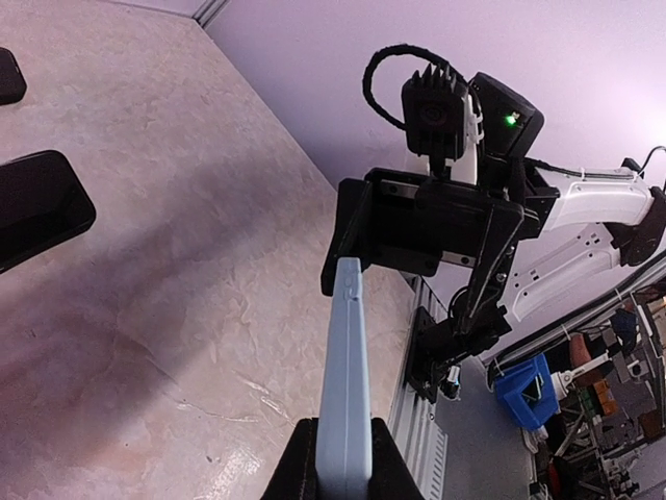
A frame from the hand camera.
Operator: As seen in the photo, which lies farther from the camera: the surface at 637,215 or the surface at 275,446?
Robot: The surface at 637,215 is deeper.
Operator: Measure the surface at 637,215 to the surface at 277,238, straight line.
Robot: approx 0.451 meters
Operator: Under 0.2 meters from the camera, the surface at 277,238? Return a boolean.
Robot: False
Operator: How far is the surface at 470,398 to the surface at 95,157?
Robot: Around 0.686 meters.
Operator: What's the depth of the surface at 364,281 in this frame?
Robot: Around 0.551 meters.
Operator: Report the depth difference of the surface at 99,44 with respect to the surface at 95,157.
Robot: Depth difference is 0.071 meters.
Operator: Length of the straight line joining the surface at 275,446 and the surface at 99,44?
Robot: I get 0.489 meters.
